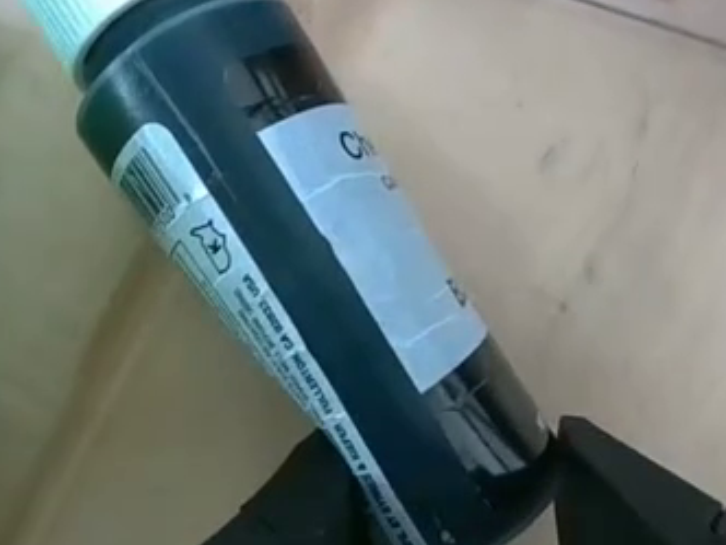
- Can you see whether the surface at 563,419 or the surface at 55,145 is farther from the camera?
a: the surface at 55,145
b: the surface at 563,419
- a: the surface at 55,145
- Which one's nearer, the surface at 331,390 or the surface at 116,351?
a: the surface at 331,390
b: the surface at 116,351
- a: the surface at 331,390
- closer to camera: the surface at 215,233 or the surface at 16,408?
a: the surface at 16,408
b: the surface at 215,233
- b: the surface at 215,233
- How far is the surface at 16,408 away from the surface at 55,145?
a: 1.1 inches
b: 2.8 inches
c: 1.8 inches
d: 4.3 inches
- c: 1.8 inches
